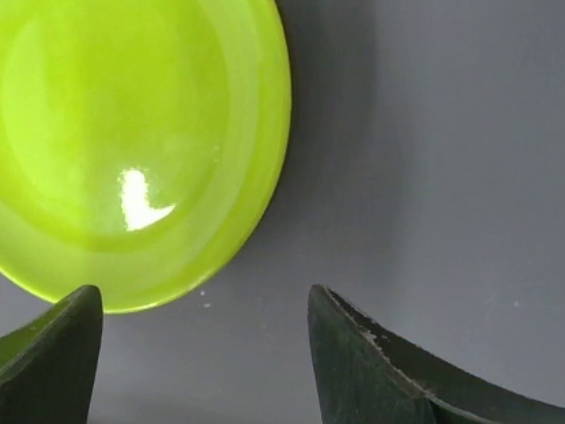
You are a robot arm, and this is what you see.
How far is the fingertip position from the lime green plate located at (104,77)? Answer in a sentence.
The separation between the fingertips and the lime green plate measures 3.9 inches.
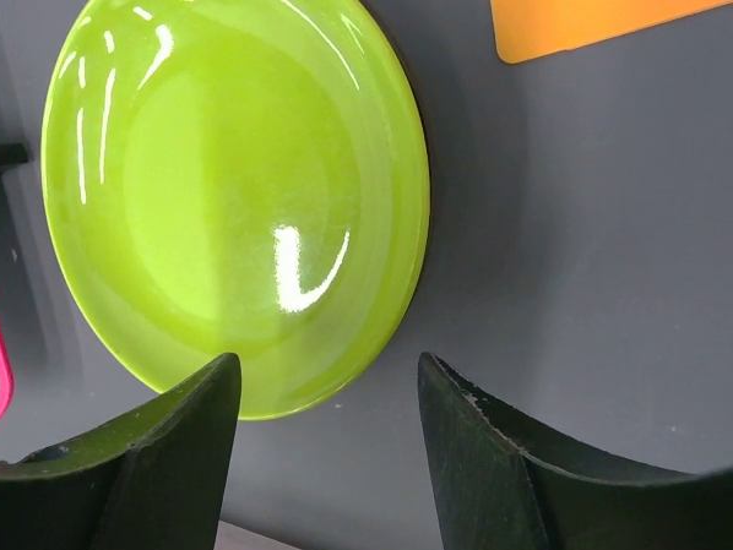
How far is the fingertip position from the lime green plate located at (235,159)? Answer in a sentence.
The separation between the fingertips and the lime green plate located at (235,159) measures 3.1 inches.
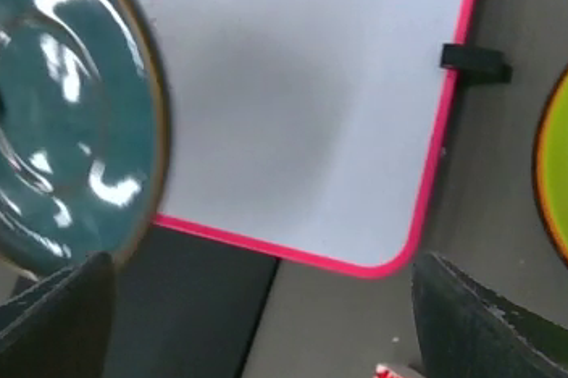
How far is the fingertip position from the teal plate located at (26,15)? Answer in a sentence.
The separation between the fingertips and the teal plate measures 5.9 inches.
